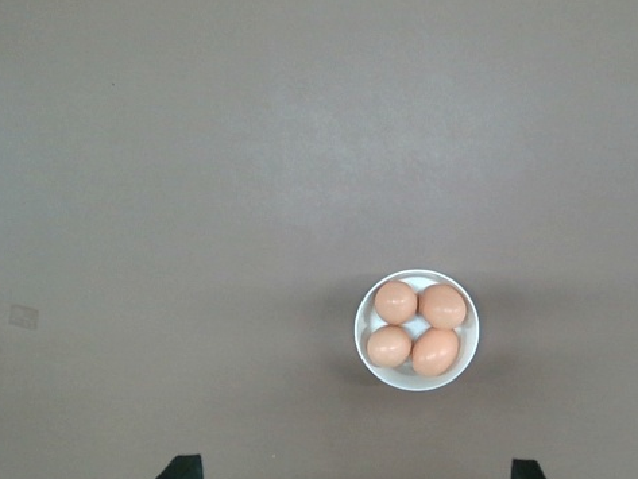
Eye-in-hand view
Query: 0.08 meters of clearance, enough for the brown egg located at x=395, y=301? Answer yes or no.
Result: yes
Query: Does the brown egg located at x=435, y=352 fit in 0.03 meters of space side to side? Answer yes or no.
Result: no
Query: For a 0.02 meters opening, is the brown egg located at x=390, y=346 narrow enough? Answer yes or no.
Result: no
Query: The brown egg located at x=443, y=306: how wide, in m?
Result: 0.044
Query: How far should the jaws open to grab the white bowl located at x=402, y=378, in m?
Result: 0.120
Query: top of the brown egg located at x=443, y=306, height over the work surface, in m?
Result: 0.050
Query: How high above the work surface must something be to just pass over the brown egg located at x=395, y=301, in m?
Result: 0.052
